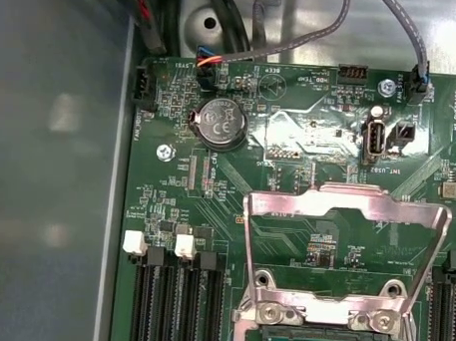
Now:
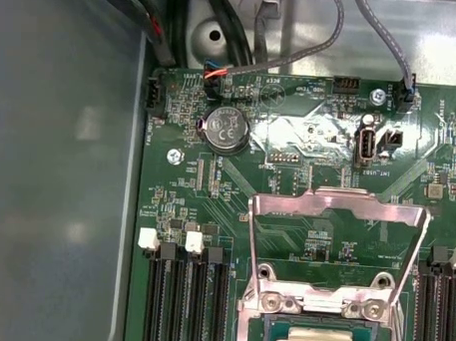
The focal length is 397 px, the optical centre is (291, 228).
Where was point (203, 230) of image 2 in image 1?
[195, 233]
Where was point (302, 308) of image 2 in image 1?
[305, 319]
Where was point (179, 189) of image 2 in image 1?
[169, 189]
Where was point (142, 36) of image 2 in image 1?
[130, 21]
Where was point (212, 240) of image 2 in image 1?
[205, 244]
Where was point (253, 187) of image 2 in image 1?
[251, 187]
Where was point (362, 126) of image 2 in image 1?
[370, 118]
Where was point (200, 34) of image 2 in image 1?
[193, 22]
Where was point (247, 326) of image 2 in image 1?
[244, 339]
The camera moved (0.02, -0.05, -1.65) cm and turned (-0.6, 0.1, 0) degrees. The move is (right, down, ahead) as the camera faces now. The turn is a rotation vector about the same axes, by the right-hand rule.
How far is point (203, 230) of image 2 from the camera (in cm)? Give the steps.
Match in image 1: (195, 233)
Lens distortion: small
Corrected for the turn = (195, 233) rotated by (0.6, -0.1, 0) degrees = (194, 229)
Shift in x = 194 - 203 = -9 px, too small to triangulate
Depth ≈ 18.6 cm
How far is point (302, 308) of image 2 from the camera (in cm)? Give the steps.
Match in image 1: (305, 319)
Lens distortion: small
Corrected for the turn = (305, 319) rotated by (0.6, -0.1, 0) degrees = (304, 315)
Shift in y = 315 - 308 = 7 px, too small to triangulate
Depth ≈ 17.9 cm
